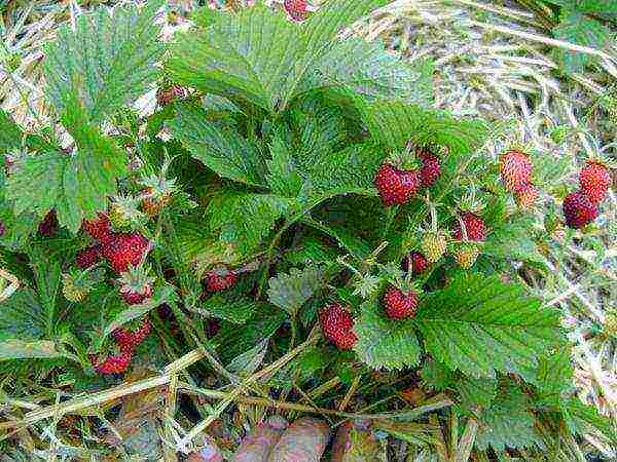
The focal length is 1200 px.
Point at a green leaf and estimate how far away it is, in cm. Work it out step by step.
Location: (486, 326)
Edges: (415, 317), (563, 337)
Apparent size = √((563 - 415)² + (337 - 317)²) = 149 px
True size ≈ 5.0 cm
Distance = focal length × true size / apparent size = 1200 × 5.0 / 149 = 40.3 cm
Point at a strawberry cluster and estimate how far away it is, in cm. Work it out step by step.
Location: (587, 195)
Edges: (572, 227), (601, 162)
Apparent size = √((601 - 572)² + (227 - 162)²) = 71 px
True size ≈ 2.6 cm
Distance = focal length × true size / apparent size = 1200 × 2.6 / 71 = 43.9 cm
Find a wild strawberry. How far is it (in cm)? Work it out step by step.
Location: (124, 251)
Edges: (104, 257), (150, 242)
Apparent size = √((150 - 104)² + (257 - 242)²) = 48 px
True size ≈ 1.5 cm
Distance = focal length × true size / apparent size = 1200 × 1.5 / 48 = 37.5 cm
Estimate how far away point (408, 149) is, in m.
0.402
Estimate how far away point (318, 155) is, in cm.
42.5
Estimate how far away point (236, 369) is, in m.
0.439
